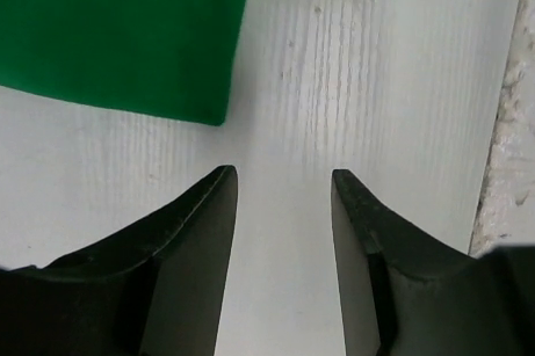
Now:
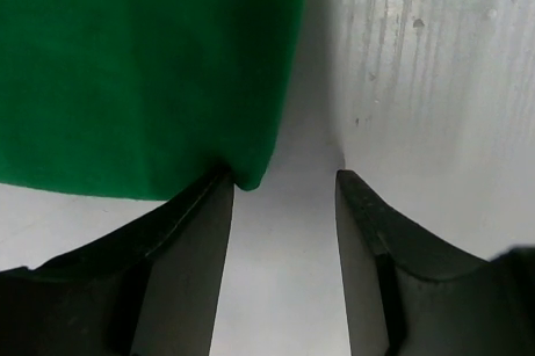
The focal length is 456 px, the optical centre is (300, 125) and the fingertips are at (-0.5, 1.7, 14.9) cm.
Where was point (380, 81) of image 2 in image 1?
[296, 48]
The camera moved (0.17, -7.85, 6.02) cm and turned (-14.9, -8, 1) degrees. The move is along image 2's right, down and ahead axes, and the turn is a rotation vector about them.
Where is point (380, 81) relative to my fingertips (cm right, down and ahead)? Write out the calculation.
In image 1: (296, 48)
Lens distortion: small
Without the rotation = (296, 48) rotated by (14.9, 8, -1) degrees = (360, -85)
Disparity in y = -85 - 81 = -166 px
Pixels from centre = -85 - 125 = -210 px
Depth = (focal length * move down - pixels from centre * move ahead) / disparity = (456 * (-7.85) - (-210) * 6.02) / (-166) = (-3579.6 - (-1264.2)) / (-166) = -2315.4 / (-166) = 13.9 cm
Right of the camera = (x - centre x) * depth / focal length = (380 - 300) * 13.9 / 456 = 2.4 cm
Down from the camera = (y - centre y) * depth / focal length = (81 - 125) * 13.9 / 456 = -1.3 cm
Offset = (right, down, depth) - fingertips = (2.4, -1.3, 13.9) - (-0.5, 1.7, 14.9) = (2.9, -3.0, -1.0) cm
Between the fingers? no
